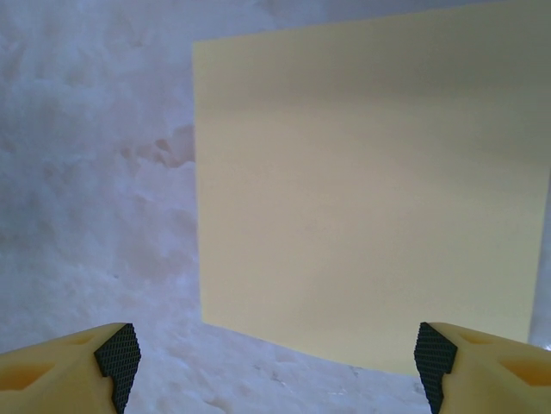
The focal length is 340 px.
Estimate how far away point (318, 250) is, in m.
0.20
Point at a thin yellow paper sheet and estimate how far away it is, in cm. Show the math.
Pixel: (374, 153)
Opposite edges: (371, 20), (382, 369)
Size in pixels = sqrt((382 - 371)**2 + (369 - 20)**2) = 349 px
Real size ~ 18.8 cm
Distance = focal length * real size / size in pixels = 340 * 18.8 / 349 = 18.3 cm
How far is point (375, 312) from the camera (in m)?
0.19
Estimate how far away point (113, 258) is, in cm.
27.6
